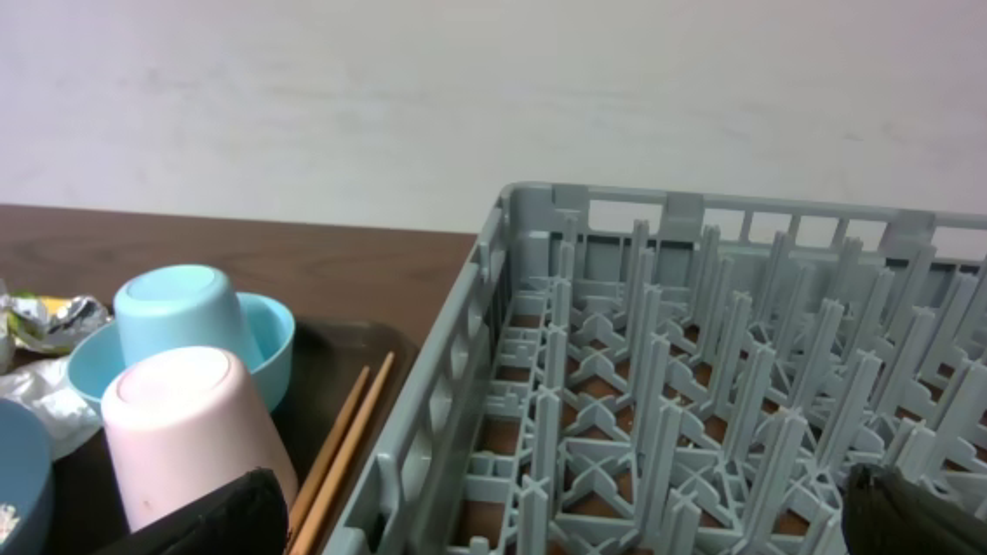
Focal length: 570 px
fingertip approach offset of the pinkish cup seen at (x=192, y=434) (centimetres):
12
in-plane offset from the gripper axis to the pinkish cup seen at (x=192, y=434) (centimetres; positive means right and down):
[-15, 7]
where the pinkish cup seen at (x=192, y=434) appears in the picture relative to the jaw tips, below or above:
above
